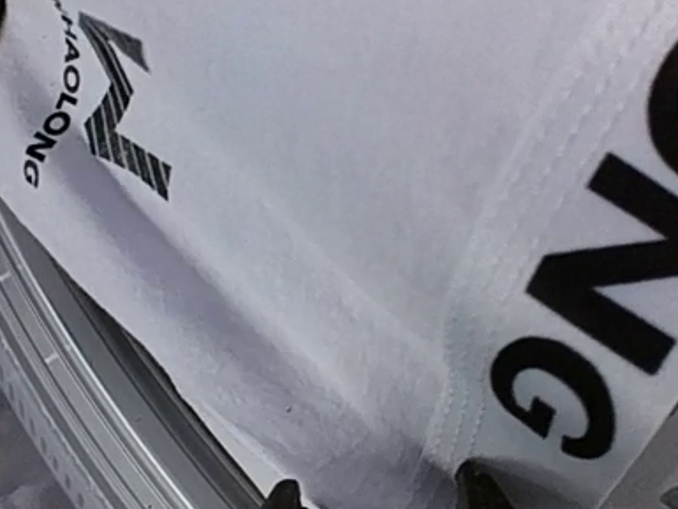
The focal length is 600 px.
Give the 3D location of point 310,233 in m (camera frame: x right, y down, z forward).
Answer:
(-0.004, -0.003, 0.096)

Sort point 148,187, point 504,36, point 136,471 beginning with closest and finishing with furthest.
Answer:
1. point 504,36
2. point 148,187
3. point 136,471

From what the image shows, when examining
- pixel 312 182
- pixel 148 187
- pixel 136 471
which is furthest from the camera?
pixel 136 471

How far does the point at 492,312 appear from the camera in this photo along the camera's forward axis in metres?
0.078

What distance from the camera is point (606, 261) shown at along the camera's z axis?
66mm

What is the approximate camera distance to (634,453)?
7.5 cm

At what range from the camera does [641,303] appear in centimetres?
6.5

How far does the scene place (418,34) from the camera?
0.230 ft

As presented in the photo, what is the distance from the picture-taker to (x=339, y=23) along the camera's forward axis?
0.250 feet

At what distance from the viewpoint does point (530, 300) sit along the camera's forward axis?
0.242 ft

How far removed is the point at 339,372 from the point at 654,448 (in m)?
0.055

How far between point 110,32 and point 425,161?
0.071 meters

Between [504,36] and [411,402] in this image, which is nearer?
[504,36]

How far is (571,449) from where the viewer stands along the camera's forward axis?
79mm

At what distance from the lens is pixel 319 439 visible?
0.367ft

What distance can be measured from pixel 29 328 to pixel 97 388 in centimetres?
5.6

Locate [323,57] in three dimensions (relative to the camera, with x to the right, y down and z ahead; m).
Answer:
(-0.002, -0.027, 0.080)

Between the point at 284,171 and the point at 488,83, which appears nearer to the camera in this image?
the point at 488,83

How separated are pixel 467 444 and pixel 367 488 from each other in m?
0.027

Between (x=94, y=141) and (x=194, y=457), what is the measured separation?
102mm

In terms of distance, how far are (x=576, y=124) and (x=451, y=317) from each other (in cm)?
3.4

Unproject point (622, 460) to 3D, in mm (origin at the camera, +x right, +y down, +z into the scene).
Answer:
(40, 30, 76)

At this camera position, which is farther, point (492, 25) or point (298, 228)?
point (298, 228)
